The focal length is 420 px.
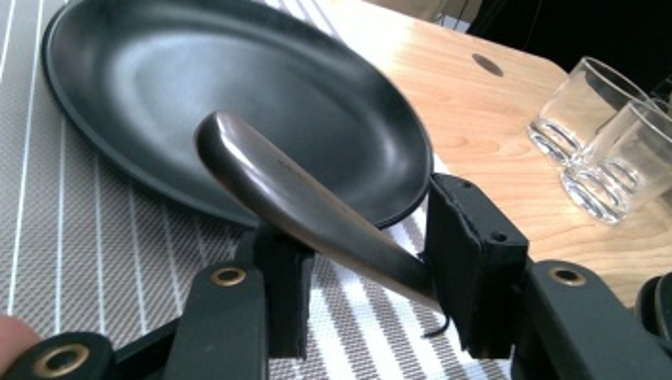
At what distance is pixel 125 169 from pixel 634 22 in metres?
1.57

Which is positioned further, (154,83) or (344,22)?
(344,22)

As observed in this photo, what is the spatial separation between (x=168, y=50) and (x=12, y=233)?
0.14 meters

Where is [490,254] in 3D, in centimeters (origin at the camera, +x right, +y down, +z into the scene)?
(2.8, 1.1, 7.5)

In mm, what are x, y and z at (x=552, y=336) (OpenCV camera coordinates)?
(32, 22, 61)

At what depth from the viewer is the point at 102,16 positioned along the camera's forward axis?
0.22m

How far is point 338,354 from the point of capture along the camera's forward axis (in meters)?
0.17

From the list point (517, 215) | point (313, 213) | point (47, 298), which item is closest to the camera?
point (313, 213)

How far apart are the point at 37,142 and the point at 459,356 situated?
0.21 m

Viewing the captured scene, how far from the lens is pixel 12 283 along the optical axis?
137mm

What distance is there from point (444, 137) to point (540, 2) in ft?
4.74

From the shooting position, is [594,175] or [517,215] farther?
[594,175]

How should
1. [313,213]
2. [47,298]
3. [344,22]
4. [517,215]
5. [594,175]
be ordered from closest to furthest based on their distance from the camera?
[313,213]
[47,298]
[517,215]
[594,175]
[344,22]

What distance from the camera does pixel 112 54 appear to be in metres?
0.22

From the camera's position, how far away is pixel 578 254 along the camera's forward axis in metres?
0.31

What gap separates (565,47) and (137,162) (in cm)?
165.0

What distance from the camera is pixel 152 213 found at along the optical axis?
0.582 ft

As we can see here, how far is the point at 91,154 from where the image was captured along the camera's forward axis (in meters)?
0.18

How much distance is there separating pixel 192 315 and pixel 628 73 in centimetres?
158.3

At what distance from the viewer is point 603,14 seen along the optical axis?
4.419 feet

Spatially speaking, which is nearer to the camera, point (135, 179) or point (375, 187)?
point (135, 179)

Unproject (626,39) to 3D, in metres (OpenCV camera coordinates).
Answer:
(0.906, -0.470, 1.288)

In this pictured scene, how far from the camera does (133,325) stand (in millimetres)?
144
